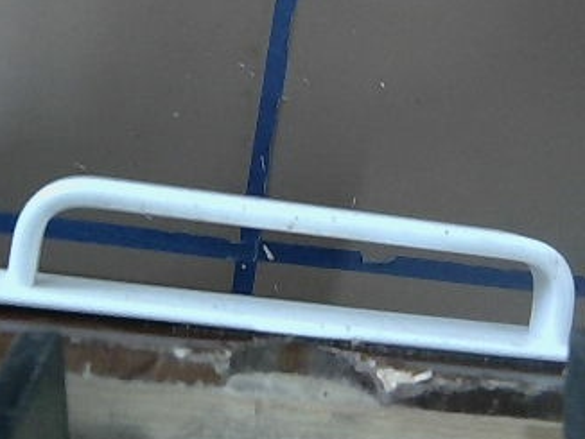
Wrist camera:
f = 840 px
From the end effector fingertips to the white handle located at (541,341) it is 11.8 cm.
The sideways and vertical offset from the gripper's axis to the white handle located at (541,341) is 7.2 cm right and 4.1 cm down.
